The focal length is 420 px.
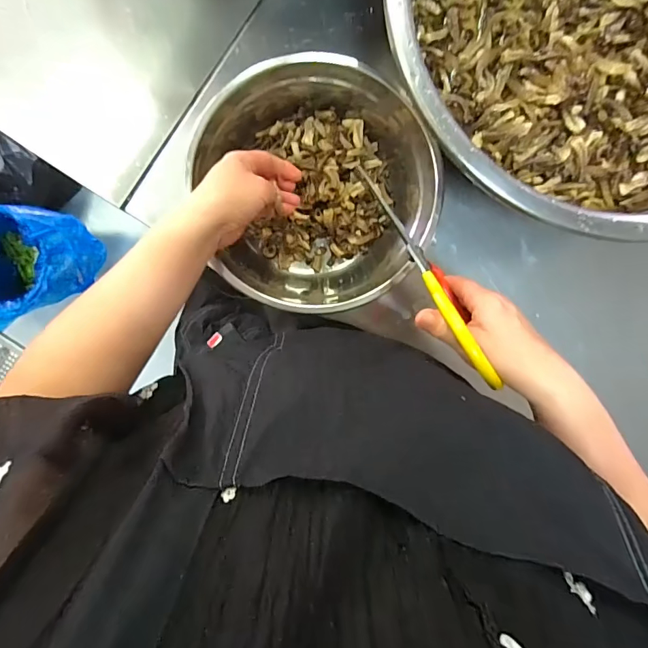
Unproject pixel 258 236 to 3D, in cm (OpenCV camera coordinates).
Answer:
(-7.8, -10.3, 47.5)

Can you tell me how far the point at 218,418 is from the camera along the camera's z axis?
21.0cm

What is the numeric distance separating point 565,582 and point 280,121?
1.463 ft

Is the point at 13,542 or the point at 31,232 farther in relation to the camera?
the point at 31,232

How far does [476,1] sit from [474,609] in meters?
0.47

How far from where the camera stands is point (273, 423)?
0.21 meters

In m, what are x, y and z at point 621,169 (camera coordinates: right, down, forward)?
(0.279, -0.150, 0.410)

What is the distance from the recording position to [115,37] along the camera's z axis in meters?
0.45

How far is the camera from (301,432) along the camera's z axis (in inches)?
8.12

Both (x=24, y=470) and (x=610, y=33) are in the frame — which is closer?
(x=24, y=470)

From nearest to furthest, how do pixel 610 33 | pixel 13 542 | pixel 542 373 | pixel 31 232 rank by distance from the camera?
1. pixel 13 542
2. pixel 542 373
3. pixel 610 33
4. pixel 31 232

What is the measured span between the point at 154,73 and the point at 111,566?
0.54 meters

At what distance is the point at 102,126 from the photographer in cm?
46.9

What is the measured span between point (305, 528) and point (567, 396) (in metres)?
0.24

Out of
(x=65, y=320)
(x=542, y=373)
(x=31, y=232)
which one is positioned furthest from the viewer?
(x=31, y=232)

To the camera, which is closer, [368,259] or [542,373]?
[542,373]

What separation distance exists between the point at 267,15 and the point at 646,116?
410 mm

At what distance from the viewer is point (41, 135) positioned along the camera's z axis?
1.408ft

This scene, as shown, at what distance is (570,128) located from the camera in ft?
1.33

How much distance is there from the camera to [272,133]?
453mm

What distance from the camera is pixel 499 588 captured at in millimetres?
191

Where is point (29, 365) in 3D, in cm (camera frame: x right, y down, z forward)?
(-20.9, 2.8, 28.6)
